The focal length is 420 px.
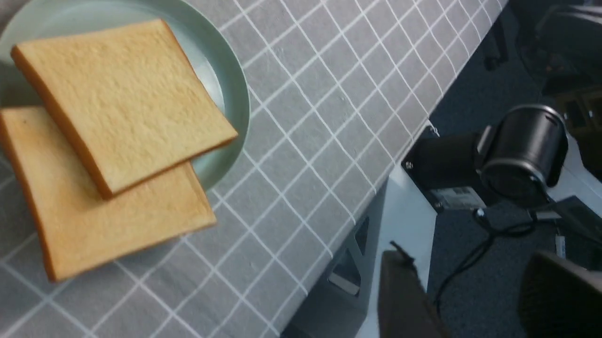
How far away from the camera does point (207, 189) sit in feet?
1.15

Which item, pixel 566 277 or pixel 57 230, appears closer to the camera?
pixel 566 277

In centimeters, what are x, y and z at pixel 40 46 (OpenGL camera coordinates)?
(-16.7, 8.2, -27.0)

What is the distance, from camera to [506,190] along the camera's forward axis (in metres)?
0.45

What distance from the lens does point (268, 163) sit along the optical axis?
412 millimetres

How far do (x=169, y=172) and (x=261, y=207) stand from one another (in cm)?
11.2

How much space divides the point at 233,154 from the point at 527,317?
0.29 metres

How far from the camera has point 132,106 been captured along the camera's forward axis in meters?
0.30

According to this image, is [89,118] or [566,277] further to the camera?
[89,118]

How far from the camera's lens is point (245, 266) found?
0.39m

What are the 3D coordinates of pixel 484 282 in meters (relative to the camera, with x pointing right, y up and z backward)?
(0.802, -0.480, -1.894)

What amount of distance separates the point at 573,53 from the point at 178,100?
0.969ft

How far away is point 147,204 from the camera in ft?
0.98

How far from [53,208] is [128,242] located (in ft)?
0.16

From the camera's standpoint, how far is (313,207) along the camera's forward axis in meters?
0.44

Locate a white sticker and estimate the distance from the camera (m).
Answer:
(458,198), 0.506 m

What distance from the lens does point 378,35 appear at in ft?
1.72

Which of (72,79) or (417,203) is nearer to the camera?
(72,79)
